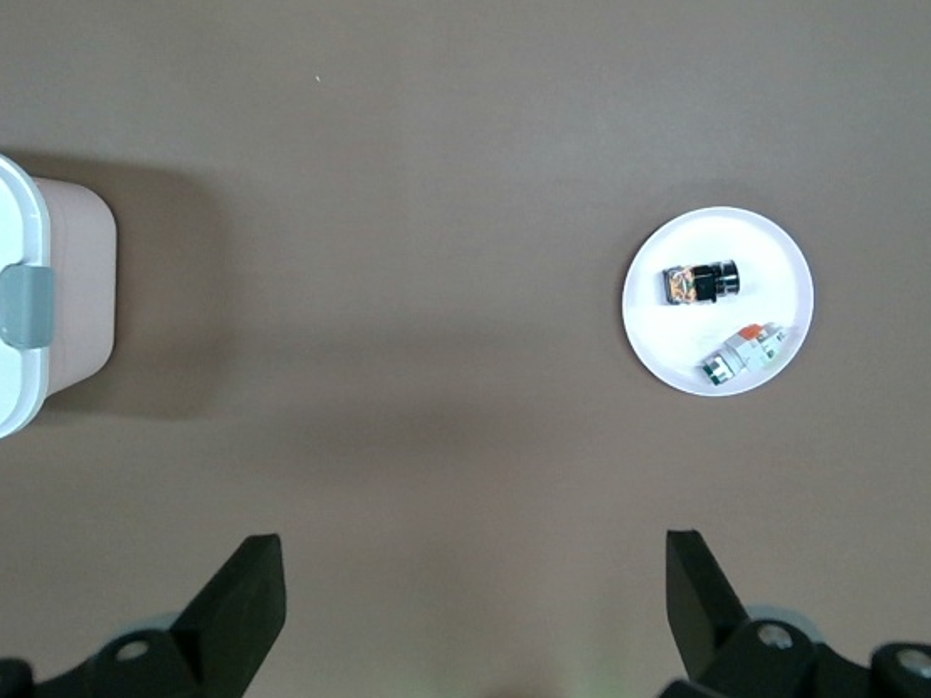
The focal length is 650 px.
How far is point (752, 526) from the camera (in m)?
0.674
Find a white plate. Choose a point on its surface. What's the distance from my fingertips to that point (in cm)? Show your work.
Where the fingertips would meet: at (474, 544), depth ≈ 16.4 cm
White plate: at (671, 338), depth ≈ 64.7 cm
Ahead = object depth − fingertip depth = 64.7 − 16.4 = 48.3 cm
Right of the fingertips ≈ 16.5 cm
Down from the fingertips ≈ -3.0 cm
Distance = √(ahead² + right² + down²) = √(48.3² + 16.5² + (-3.0)²) = 51.1 cm
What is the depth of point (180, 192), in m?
0.642
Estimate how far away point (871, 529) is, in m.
0.672
